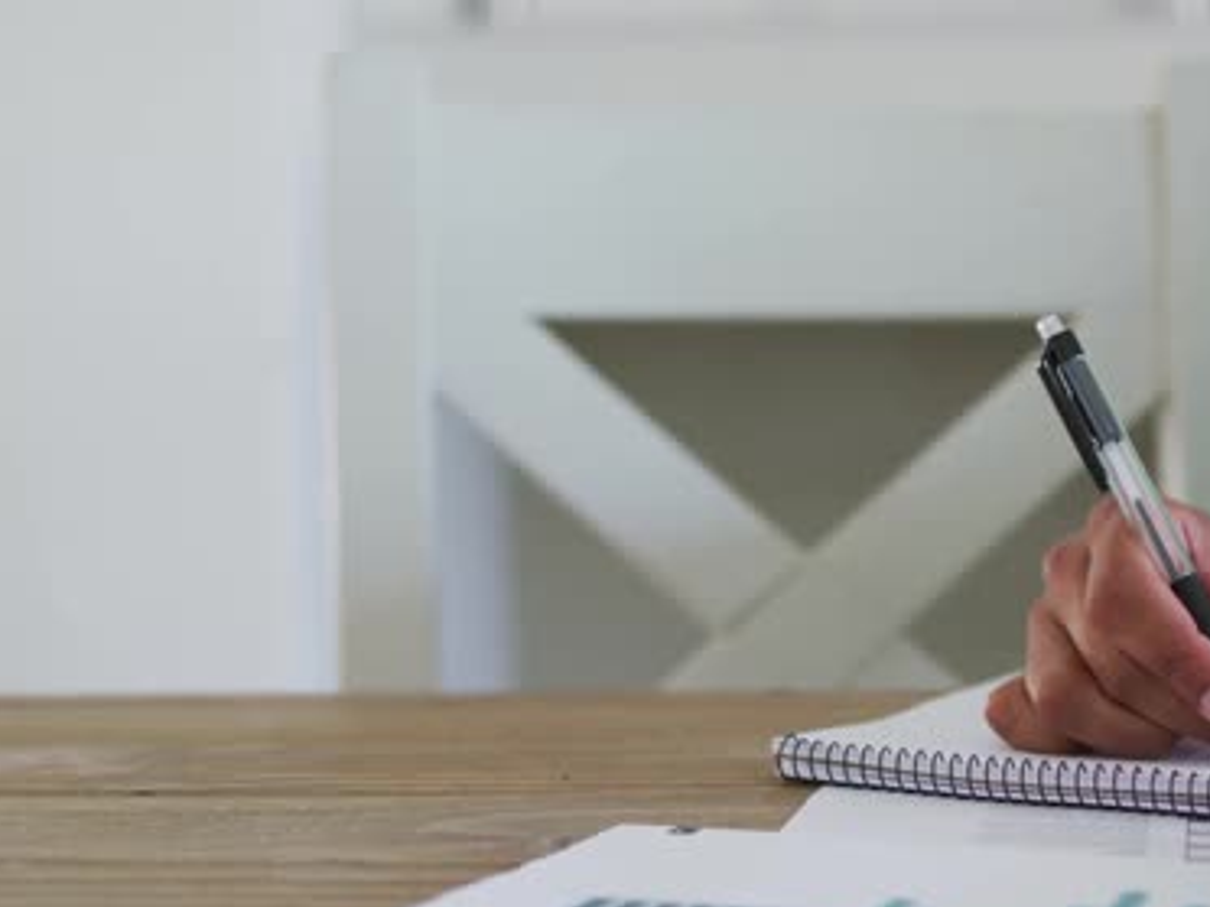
Ranking the black pen and the chair backrest @ (788, 242) by depth, the farther comes out as the chair backrest.
A ruler laid along the pen clip @ (1078, 398) would read about 5 cm.
The distance from the black pen @ (1133, 492) to the chair backrest @ (788, 242) is 51 cm.
